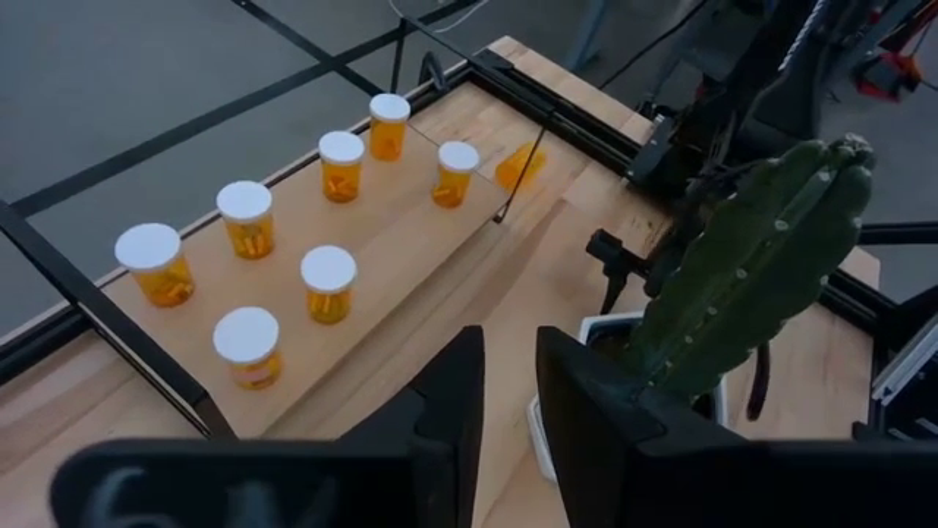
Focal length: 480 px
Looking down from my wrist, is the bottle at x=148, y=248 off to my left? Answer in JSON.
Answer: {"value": true}
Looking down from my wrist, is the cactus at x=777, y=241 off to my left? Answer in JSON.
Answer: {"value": false}
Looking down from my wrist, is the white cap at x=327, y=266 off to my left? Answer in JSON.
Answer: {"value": true}
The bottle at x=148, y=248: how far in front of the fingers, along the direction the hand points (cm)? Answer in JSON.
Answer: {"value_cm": 25.4}
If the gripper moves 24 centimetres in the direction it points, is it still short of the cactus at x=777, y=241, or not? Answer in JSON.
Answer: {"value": false}
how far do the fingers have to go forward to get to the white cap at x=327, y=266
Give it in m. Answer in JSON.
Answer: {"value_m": 0.278}
